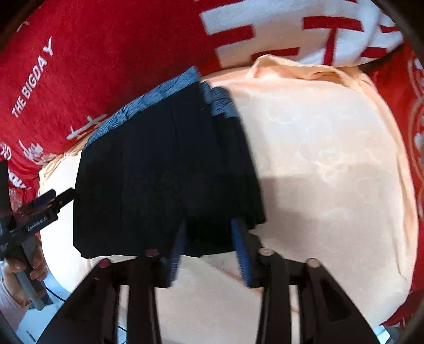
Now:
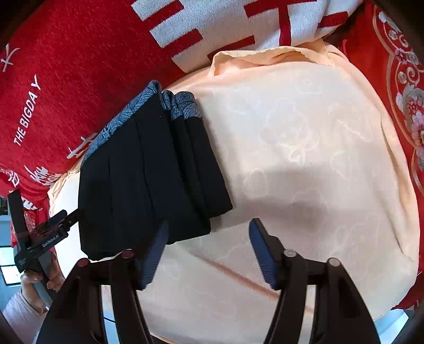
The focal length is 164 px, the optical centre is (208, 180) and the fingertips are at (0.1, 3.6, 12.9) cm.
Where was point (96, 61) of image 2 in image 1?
[130, 31]
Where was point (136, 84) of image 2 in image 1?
[168, 68]
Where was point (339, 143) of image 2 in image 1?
[364, 169]
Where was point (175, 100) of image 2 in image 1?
[215, 94]
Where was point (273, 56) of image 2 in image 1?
[314, 73]
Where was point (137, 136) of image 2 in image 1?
[172, 123]
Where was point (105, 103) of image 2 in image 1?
[125, 83]
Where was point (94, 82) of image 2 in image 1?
[120, 54]
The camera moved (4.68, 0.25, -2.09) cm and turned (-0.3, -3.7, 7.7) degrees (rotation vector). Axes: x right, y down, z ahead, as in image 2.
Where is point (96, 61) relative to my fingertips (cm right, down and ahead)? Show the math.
In image 1: (130, 31)
Lens distortion: too large to triangulate
Estimated depth ≈ 14.5 cm
Right of the camera ≈ -15.9 cm
Down from the camera ≈ -17.1 cm
Offset = (right, down, depth) − fingertips = (-15.9, -17.1, 14.5) − (0.1, 3.6, 12.9) = (-16.0, -20.7, 1.6) cm
Between the fingers? no
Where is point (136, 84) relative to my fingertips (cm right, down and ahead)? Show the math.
In image 1: (168, 68)
Lens distortion: too large to triangulate
Estimated depth ≈ 20.3 cm
Right of the camera ≈ -11.0 cm
Down from the camera ≈ -14.8 cm
Offset = (right, down, depth) − fingertips = (-11.0, -14.8, 20.3) − (0.1, 3.6, 12.9) = (-11.1, -18.4, 7.4) cm
Between the fingers? no
